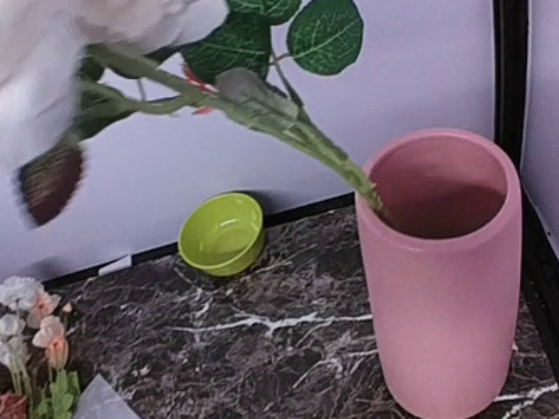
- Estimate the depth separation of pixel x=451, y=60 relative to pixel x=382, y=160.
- ~23.4 cm.
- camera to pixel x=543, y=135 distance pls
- ~48.8 cm.
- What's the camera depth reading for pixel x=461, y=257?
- ~21.3 cm.
